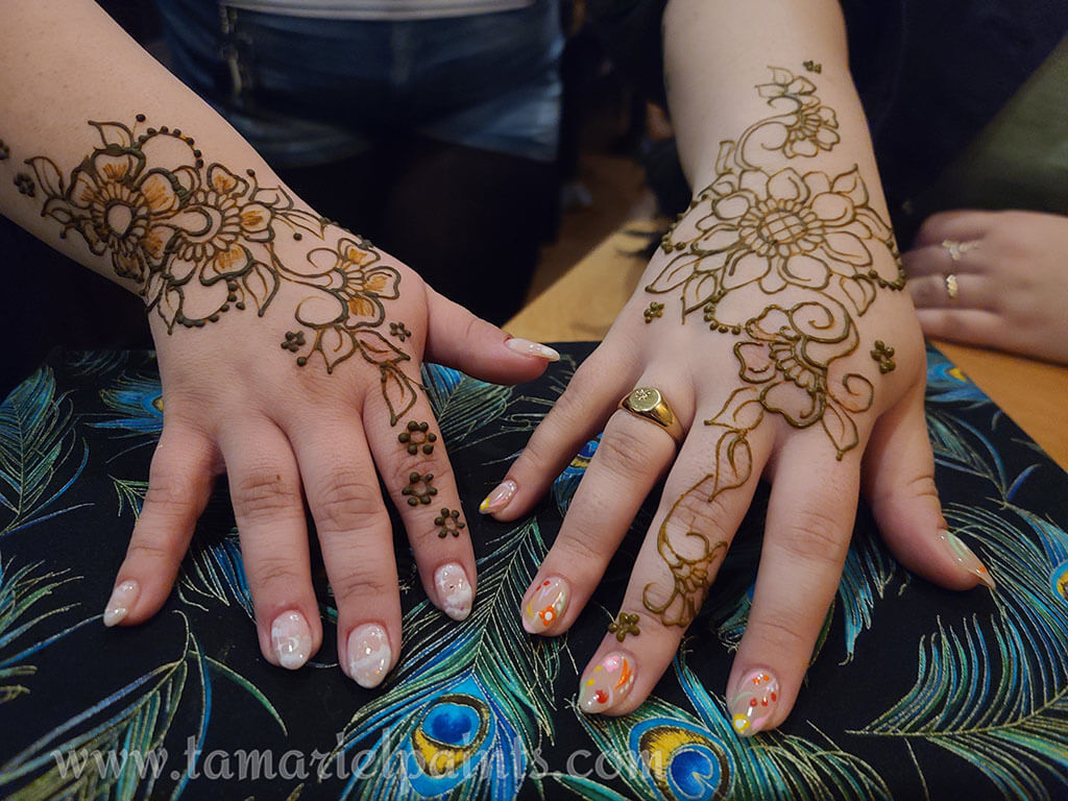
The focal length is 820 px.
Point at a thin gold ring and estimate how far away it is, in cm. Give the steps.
Location: (653, 410)
Opposite edges: (628, 392), (681, 433)
Size in pixels = √((681 - 628)² + (433 - 392)²) = 67 px
Real size ≈ 1.9 cm
Depth = focal length · real size / size in pixels = 820 · 1.9 / 67 = 23.3 cm
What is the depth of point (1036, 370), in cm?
32.6
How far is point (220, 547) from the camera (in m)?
0.227
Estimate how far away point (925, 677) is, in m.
0.209
